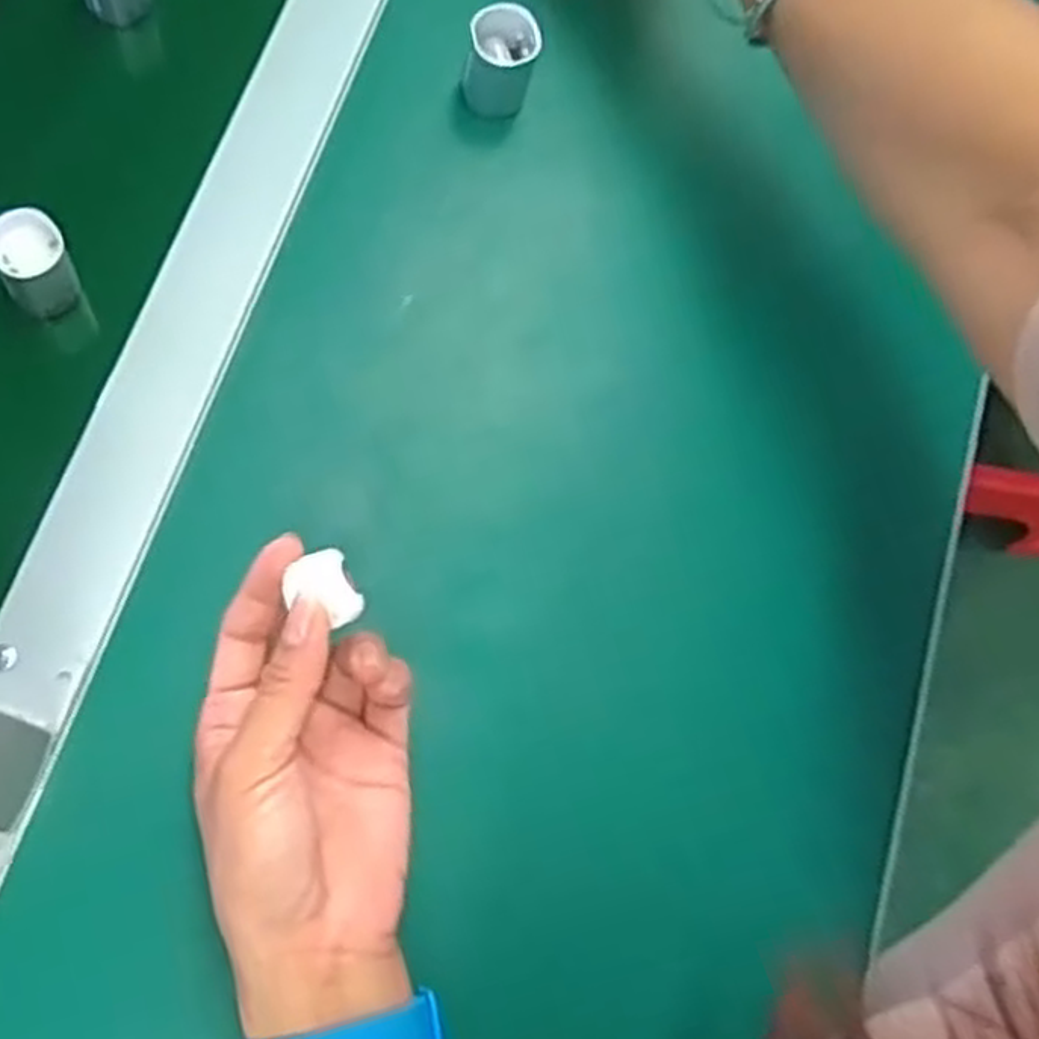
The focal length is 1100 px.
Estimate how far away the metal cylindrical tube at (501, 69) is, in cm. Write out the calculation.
Edges: (511, 2), (492, 122)
Physical size ≈ 5.2 cm
Size in pixels = √((511 − 492)² + (122 − 2)²) = 121 px
Depth = focal length × physical size ÷ size in pixels = 1100 × 5.2 ÷ 121 = 47.3 cm
